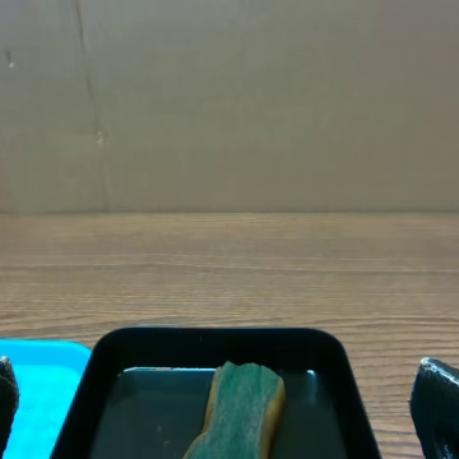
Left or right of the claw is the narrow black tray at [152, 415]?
left
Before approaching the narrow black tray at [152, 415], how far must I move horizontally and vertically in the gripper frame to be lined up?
4.4cm to the left and 17.8cm down
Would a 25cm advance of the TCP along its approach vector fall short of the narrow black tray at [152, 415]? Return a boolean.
False
